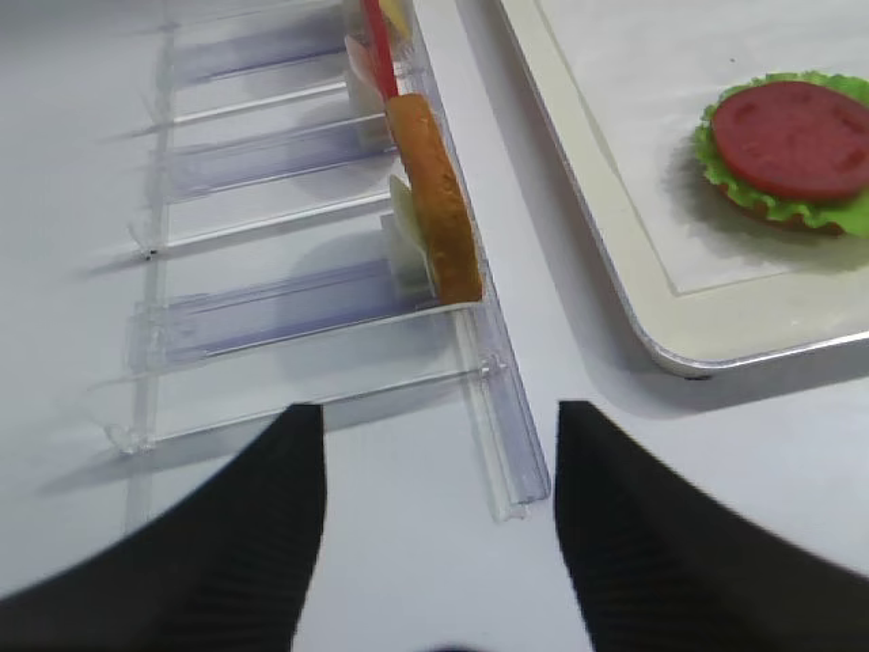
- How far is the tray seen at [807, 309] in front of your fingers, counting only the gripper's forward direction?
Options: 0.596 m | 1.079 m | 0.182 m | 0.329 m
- 0.182 m
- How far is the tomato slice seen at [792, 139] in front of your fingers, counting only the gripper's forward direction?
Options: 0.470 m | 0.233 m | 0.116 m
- 0.233 m
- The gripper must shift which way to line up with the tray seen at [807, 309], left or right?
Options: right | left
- right
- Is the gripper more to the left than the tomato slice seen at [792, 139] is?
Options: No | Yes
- Yes
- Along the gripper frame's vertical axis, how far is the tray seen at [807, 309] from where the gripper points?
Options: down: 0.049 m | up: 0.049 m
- down: 0.049 m
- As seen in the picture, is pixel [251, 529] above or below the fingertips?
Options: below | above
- below
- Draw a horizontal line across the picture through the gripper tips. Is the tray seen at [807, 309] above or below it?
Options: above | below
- above
